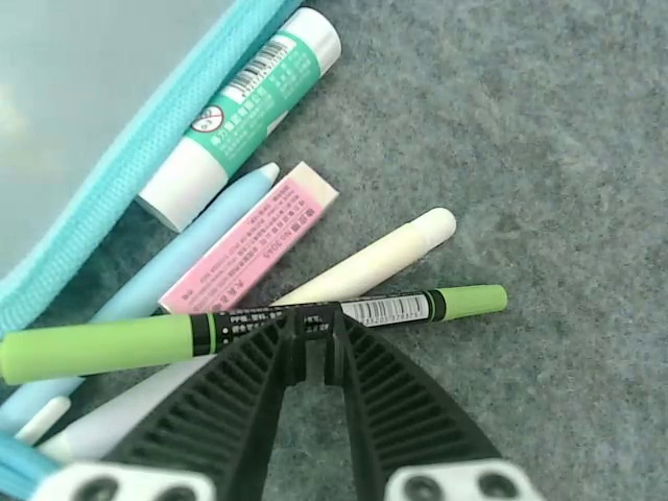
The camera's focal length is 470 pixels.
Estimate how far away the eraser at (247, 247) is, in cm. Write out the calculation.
True span ≈ 1.6 cm
Edges: (230, 230), (269, 269)
Apparent span = √((269 − 230)² + (269 − 230)²) = 55 px
Depth = focal length × true span / apparent span = 470 × 1.6 / 55 = 13.7 cm
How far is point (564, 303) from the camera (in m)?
0.17
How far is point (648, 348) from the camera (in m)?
0.17
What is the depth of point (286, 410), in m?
0.14
